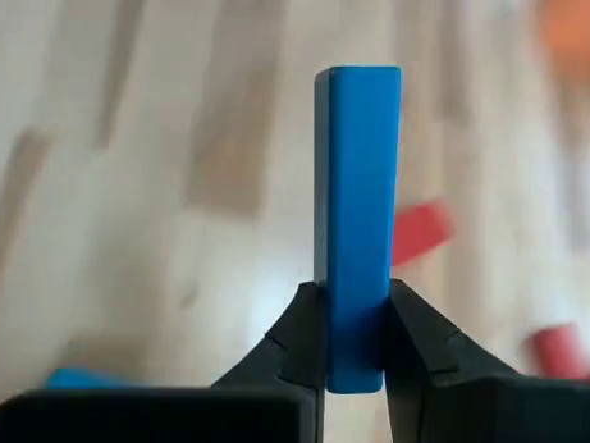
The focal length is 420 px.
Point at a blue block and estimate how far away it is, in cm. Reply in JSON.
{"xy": [357, 90], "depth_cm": 8.2}
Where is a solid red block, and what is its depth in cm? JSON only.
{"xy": [422, 225], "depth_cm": 27.7}
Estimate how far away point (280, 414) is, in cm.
3.8
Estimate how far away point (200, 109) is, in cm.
25.3
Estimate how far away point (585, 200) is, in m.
0.366
